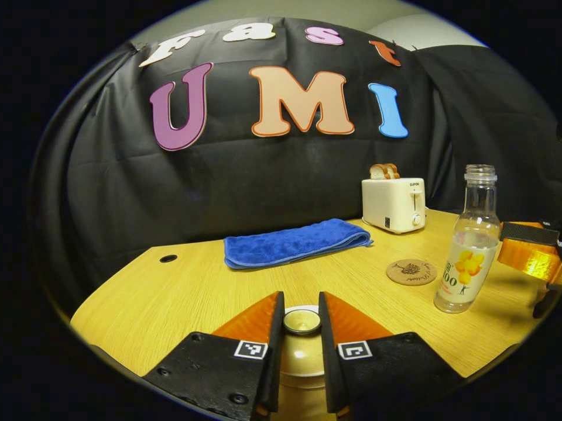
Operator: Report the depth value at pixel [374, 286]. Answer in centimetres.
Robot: The camera sees pixel [374, 286] at a depth of 22.8 centimetres.
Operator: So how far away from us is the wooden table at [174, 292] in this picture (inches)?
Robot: In camera coordinates, the wooden table at [174, 292] has a depth of 10.2 inches.
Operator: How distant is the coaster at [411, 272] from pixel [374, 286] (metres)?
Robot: Measured point to point, pixel [374, 286] and the coaster at [411, 272] are 0.072 metres apart.
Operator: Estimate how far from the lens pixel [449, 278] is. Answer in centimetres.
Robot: The z-distance from the camera to pixel [449, 278] is 12.5 centimetres.
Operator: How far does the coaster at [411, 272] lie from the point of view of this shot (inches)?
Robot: In camera coordinates, the coaster at [411, 272] has a depth of 9.1 inches.
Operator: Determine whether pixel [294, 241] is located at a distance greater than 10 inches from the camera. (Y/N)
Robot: Y
